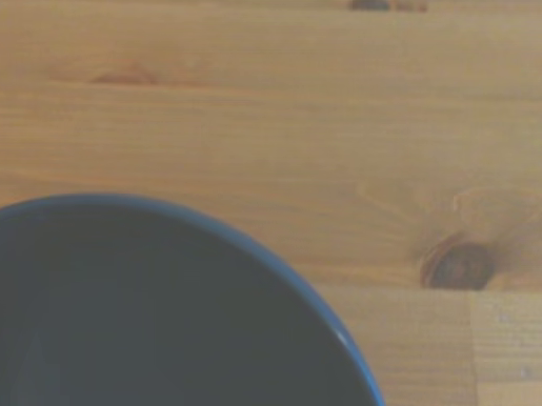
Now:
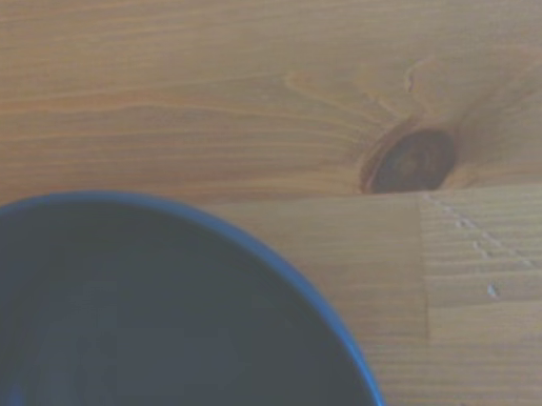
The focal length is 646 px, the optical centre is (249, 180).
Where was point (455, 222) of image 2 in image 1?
[495, 318]
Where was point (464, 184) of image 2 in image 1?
[501, 289]
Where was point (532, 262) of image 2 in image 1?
out of view
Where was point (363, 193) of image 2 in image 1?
[423, 287]
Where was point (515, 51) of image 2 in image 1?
[534, 191]
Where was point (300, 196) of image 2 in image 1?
[372, 285]
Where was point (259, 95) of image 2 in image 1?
[336, 198]
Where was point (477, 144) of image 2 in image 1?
[509, 259]
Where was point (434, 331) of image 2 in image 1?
[482, 405]
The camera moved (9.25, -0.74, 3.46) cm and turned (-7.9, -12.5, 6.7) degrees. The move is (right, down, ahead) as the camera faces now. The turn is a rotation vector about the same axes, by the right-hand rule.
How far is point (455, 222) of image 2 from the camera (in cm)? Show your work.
Same point in image 1: (495, 318)
Lens distortion: small
With the camera's turn undone = (495, 318) rotated by (7.9, 12.5, -6.7) degrees = (679, 196)
Parallax in x = 679 - 455 = 224 px
Pixels from centre = 679 - 249 = 430 px
Depth = (focal length * move right - pixels from centre * move ahead) / parallax = (646 * 9.25 - 430 * 3.46) / 224 = (5975.5 - 1487.8) / 224 = 4487.7 / 224 = 20.0 cm
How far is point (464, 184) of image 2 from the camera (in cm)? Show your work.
Same point in image 1: (501, 289)
Lens distortion: small
With the camera's turn undone = (501, 289) rotated by (7.9, 12.5, -6.7) degrees = (685, 164)
Parallax in x = 685 - 464 = 221 px
Pixels from centre = 685 - 249 = 436 px
Depth = (focal length * move right - pixels from centre * move ahead) / parallax = (646 * 9.25 - 436 * 3.46) / 221 = (5975.5 - 1508.56) / 221 = 4466.94 / 221 = 20.2 cm
